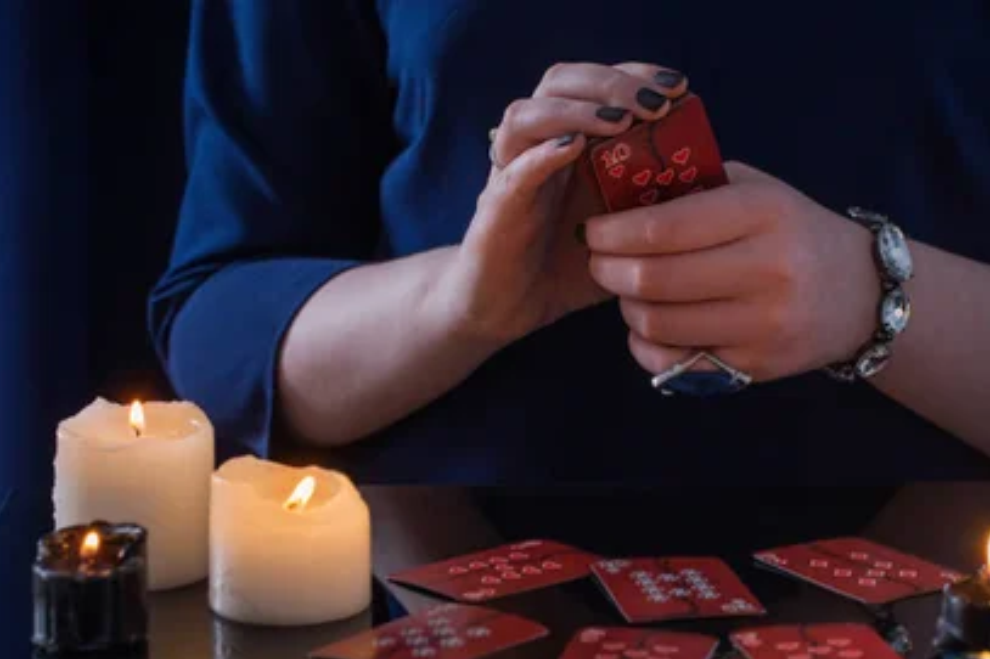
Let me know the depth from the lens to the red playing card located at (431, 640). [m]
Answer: 1.2 m.
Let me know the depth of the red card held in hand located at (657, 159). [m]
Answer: 1.3 m.
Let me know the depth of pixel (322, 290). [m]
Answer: 1.6 m.
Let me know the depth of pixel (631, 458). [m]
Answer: 1.6 m.
